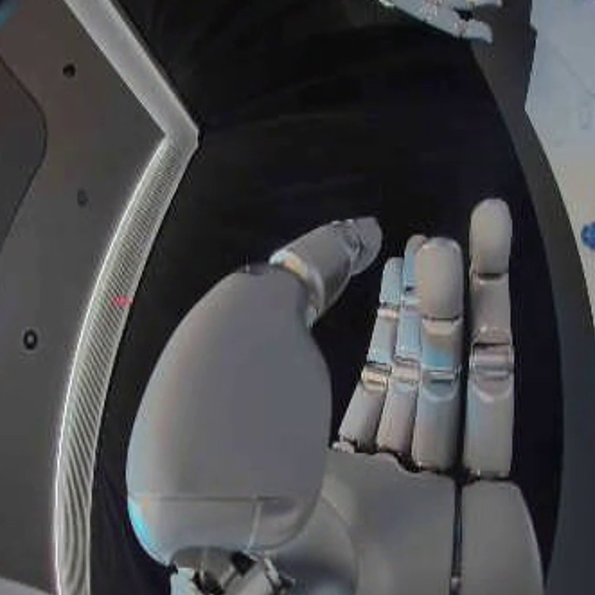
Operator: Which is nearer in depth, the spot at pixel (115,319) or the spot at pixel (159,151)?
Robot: spot at pixel (115,319)
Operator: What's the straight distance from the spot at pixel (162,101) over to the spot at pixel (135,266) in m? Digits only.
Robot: 1.09
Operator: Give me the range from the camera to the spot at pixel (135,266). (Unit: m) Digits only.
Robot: 1.24
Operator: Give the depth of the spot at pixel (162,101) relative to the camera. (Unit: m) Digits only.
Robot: 1.51
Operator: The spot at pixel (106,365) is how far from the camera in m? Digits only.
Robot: 1.04
